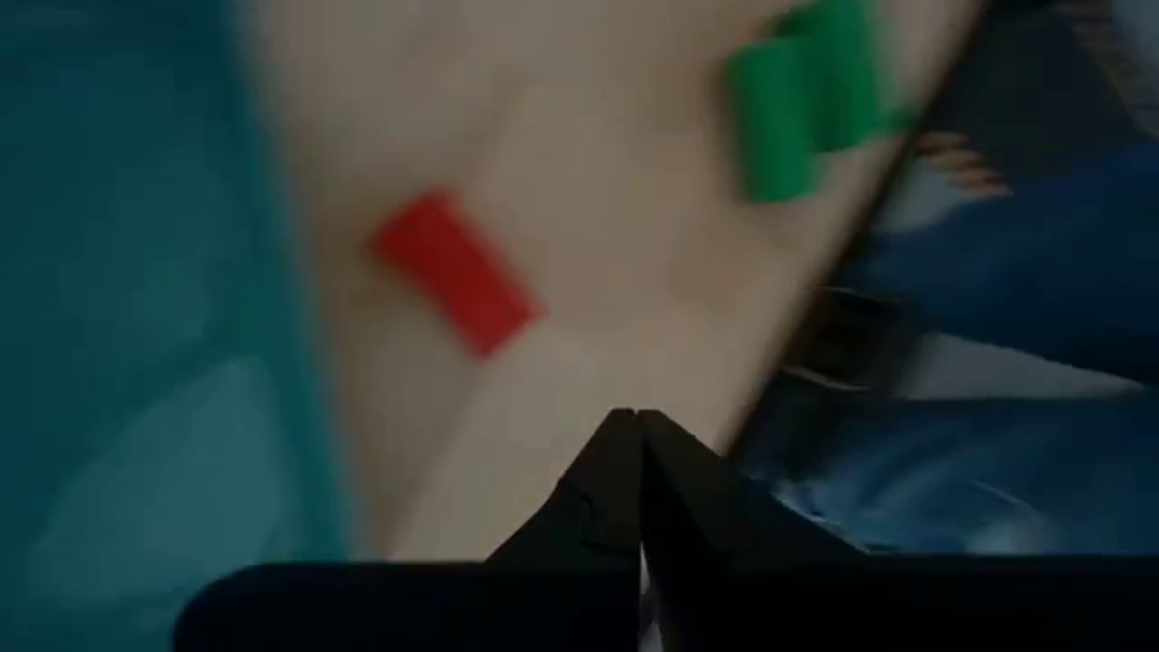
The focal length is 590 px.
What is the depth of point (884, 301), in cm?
27.1
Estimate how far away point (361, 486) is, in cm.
22.0
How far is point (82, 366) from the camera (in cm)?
17.6
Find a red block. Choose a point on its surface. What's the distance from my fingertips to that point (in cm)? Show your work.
Where the fingertips would meet: pixel (637, 433), depth ≈ 11.0 cm
Red block: pixel (428, 243), depth ≈ 20.2 cm
Forward = object depth - fingertip depth = 20.2 - 11.0 = 9.2 cm
Right of the fingertips ≈ -6.4 cm
Down from the fingertips ≈ -4.9 cm
Total distance = √(forward² + right² + down²) = √(9.2² + (-6.4)² + (-4.9)²) = 12.2 cm
